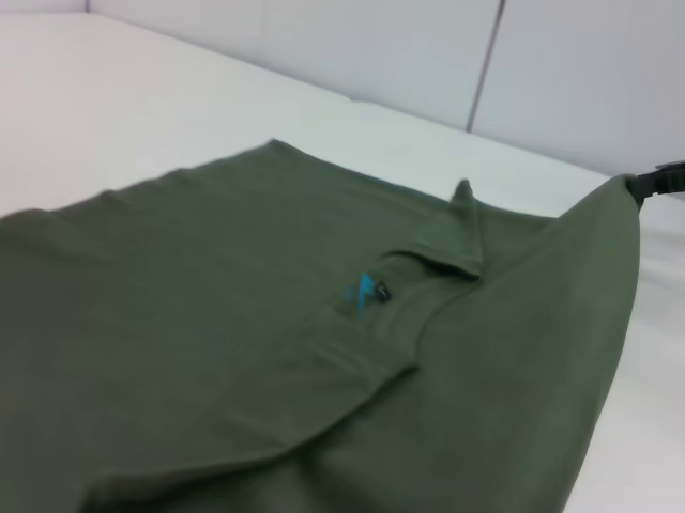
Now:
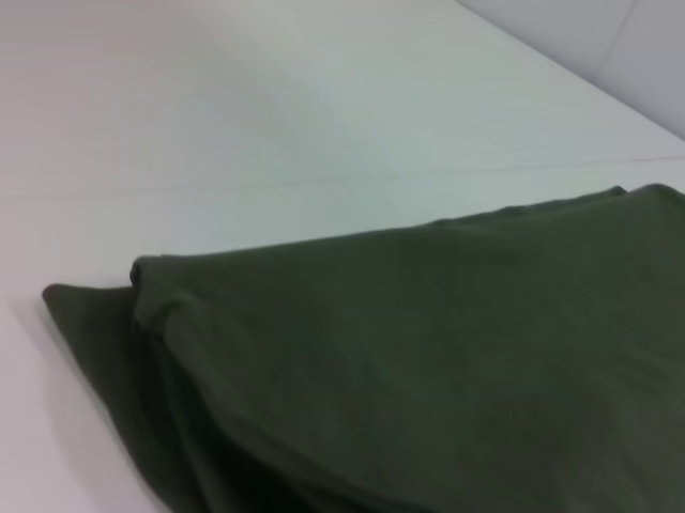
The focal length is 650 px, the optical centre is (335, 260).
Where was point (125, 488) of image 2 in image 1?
out of view
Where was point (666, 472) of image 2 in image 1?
[283, 299]
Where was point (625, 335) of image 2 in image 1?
[264, 228]
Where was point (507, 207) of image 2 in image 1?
[173, 169]
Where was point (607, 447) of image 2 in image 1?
[238, 295]
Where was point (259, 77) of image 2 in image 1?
out of view
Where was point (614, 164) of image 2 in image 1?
[276, 122]
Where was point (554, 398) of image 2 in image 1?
[198, 277]
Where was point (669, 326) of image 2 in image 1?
[300, 216]
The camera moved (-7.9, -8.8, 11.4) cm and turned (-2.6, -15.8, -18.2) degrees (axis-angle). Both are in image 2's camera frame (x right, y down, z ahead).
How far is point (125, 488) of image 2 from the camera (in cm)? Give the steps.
In image 1: out of view, so can't triangulate
Depth by eye ≈ 22.9 cm
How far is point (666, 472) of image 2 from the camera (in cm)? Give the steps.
In image 1: (283, 299)
Lens distortion: small
With the camera's turn undone = (283, 299) rotated by (2.6, 15.8, 18.2) degrees = (456, 280)
Parallax in x = 456 - 666 = -210 px
Pixels from centre = 456 - 335 = 121 px
Depth = (focal length * move right - pixels from centre * move ahead) / parallax = (650 * (-7.9) - 121 * 11.4) / (-210) = (-5135 - 1379.4) / (-210) = -6514.4 / (-210) = 31.0 cm
